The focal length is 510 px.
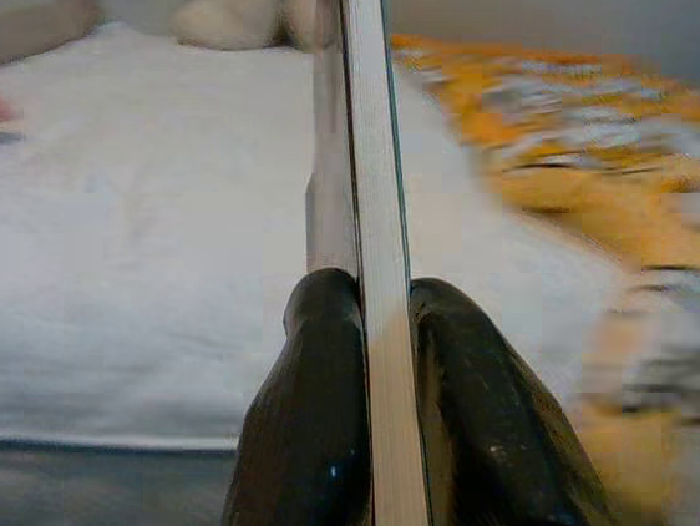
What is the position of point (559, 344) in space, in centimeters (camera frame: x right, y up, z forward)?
(16.6, -6.5, 40.2)

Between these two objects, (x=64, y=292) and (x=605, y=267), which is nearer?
(x=64, y=292)

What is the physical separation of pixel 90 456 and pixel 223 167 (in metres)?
0.36

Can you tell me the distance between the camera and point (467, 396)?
0.06 meters

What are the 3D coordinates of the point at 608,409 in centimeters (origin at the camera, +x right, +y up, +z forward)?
(19.1, -10.8, 37.7)

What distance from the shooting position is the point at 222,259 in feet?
1.43

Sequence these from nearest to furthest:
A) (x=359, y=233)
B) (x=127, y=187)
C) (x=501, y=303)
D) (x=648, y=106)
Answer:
(x=359, y=233) < (x=501, y=303) < (x=127, y=187) < (x=648, y=106)

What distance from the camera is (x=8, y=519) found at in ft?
1.27

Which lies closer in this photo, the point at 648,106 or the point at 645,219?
the point at 645,219

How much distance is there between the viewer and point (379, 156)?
0.330 feet

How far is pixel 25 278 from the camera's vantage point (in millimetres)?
391

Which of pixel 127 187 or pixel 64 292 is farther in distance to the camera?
pixel 127 187

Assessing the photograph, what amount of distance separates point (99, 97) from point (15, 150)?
0.27 m

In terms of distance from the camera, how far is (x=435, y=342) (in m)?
0.07

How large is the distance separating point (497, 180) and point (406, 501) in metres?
0.56

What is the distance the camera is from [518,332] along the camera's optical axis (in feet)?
1.33

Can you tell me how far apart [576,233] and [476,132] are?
297 mm

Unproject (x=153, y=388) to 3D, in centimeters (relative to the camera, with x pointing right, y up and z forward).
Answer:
(-13.7, -8.7, 34.8)

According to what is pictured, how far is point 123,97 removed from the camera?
0.84 metres

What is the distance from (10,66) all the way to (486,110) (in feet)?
2.90

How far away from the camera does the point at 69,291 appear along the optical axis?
1.264 feet

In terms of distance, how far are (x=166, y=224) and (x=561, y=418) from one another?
0.47 m

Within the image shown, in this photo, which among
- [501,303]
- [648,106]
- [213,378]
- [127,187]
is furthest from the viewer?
[648,106]
